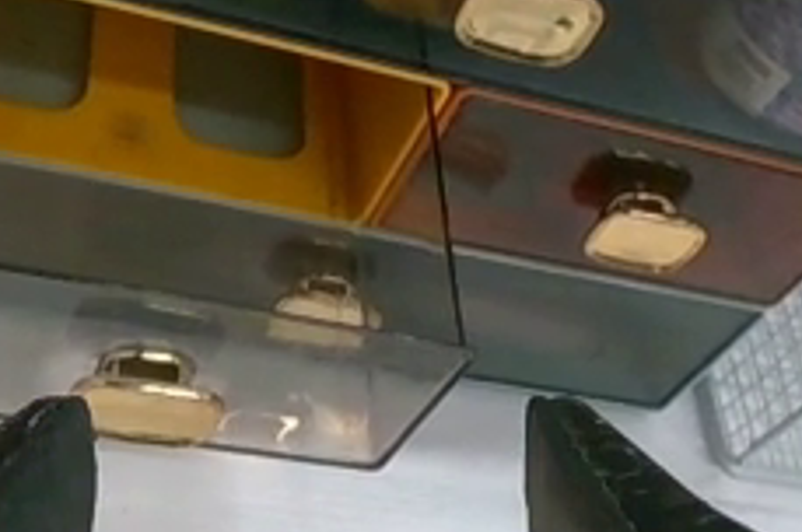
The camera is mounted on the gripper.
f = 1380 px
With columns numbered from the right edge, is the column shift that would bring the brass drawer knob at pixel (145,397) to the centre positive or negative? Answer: negative
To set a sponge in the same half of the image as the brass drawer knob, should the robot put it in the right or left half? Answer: left
